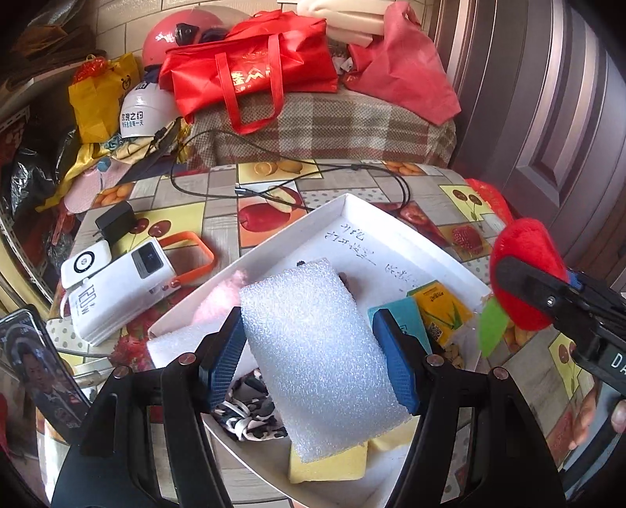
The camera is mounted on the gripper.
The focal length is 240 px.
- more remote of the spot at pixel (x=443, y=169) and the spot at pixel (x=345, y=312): spot at pixel (x=443, y=169)
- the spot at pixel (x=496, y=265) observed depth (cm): 10.2
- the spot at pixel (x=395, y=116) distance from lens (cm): 51.1
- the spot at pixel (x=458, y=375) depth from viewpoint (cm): 6.3
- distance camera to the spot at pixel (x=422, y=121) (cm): 51.3
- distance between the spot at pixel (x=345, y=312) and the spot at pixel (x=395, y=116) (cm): 59.0
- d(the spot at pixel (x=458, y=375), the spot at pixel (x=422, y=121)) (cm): 64.6
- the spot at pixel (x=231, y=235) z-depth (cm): 32.0
